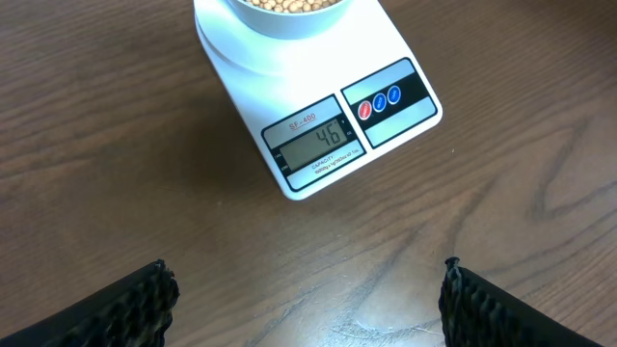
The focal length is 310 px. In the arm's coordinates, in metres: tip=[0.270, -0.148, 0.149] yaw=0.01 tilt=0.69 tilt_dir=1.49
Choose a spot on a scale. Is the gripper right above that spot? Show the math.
Scale: pixel (331, 92)
Spot straight below the gripper: (295, 261)
Error right in the picture ≈ 0.025 m
Error up in the picture ≈ 0.133 m
Picture right, in the arm's axes = (cos(yaw), sin(yaw)) = (cos(0.01), sin(0.01)) = (1.000, 0.010)
Picture up, in the arm's axes = (-sin(yaw), cos(yaw)) = (-0.010, 1.000)
Move = error right · picture right + error up · picture up = 0.025 · (1.000, 0.010) + 0.133 · (-0.010, 1.000) = (0.024, 0.133) m
New position = tip + move = (0.270, -0.148) + (0.024, 0.133) = (0.294, -0.015) m
Distance to move = √(0.024² + 0.133²) = 0.135 m
Lined up (within 0.02 m)? 0.135 ≥ 0.02, so no
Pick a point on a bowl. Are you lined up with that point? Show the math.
Bowl: pixel (277, 24)
Spot straight below the gripper: (295, 261)
Error right in the picture ≈ -0.017 m
Error up in the picture ≈ 0.154 m
Picture right, in the arm's axes = (cos(yaw), sin(yaw)) = (cos(0.01), sin(0.01)) = (1.000, 0.010)
Picture up, in the arm's axes = (-sin(yaw), cos(yaw)) = (-0.010, 1.000)
Move = error right · picture right + error up · picture up = -0.017 · (1.000, 0.010) + 0.154 · (-0.010, 1.000) = (-0.019, 0.154) m
New position = tip + move = (0.270, -0.148) + (-0.019, 0.154) = (0.251, 0.006) m
Distance to move = √((-0.019)² + 0.154²) = 0.155 m
Lined up (within 0.02 m)? 0.155 ≥ 0.02, so no
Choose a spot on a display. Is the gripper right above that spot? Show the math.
Display: pixel (324, 139)
Spot straight below the gripper: (295, 261)
Error right in the picture ≈ 0.020 m
Error up in the picture ≈ 0.095 m
Picture right, in the arm's axes = (cos(yaw), sin(yaw)) = (cos(0.01), sin(0.01)) = (1.000, 0.010)
Picture up, in the arm's axes = (-sin(yaw), cos(yaw)) = (-0.010, 1.000)
Move = error right · picture right + error up · picture up = 0.020 · (1.000, 0.010) + 0.095 · (-0.010, 1.000) = (0.019, 0.095) m
New position = tip + move = (0.270, -0.148) + (0.019, 0.095) = (0.289, -0.053) m
Distance to move = √(0.019² + 0.095²) = 0.097 m
Lined up (within 0.02 m)? 0.097 ≥ 0.02, so no
